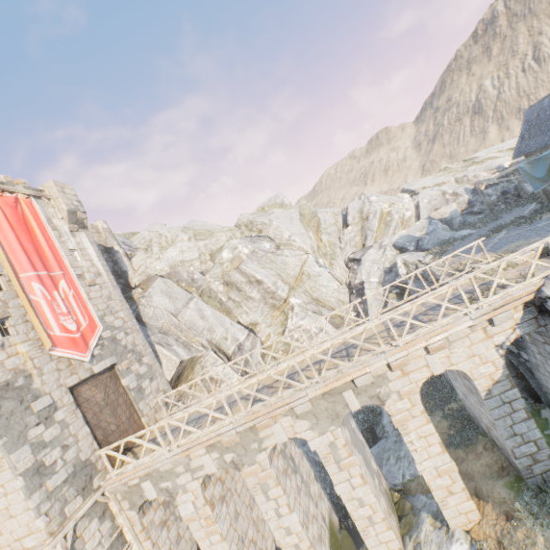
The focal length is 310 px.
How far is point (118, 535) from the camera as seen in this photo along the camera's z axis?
12.4 metres

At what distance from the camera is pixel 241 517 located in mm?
13771

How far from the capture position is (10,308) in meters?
12.6

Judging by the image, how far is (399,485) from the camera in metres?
14.4

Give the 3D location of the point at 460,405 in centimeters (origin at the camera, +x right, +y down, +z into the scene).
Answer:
(947, 663, 1570)

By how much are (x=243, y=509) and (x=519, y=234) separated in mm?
19516

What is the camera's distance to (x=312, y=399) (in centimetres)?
1123

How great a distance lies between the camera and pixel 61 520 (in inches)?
428

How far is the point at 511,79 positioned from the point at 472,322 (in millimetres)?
88074

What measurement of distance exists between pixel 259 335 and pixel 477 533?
1832 centimetres

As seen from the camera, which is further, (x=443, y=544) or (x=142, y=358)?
(x=142, y=358)

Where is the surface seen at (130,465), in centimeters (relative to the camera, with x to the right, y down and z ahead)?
(-560, 738, 1229)

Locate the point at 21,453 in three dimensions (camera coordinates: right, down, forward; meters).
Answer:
(-8.46, 5.95, 10.68)

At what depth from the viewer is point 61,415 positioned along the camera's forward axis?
12.5m

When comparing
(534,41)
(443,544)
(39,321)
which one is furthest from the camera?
(534,41)

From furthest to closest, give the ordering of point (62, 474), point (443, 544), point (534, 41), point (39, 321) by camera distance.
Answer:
point (534, 41), point (39, 321), point (62, 474), point (443, 544)

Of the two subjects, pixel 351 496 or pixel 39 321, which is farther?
pixel 39 321

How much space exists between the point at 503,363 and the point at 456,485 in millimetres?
4564

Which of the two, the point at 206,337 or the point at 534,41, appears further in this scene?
the point at 534,41

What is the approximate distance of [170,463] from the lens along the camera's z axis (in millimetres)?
12015

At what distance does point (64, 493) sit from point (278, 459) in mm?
7728

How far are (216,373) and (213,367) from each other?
0.46 meters

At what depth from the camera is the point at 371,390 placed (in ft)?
35.7
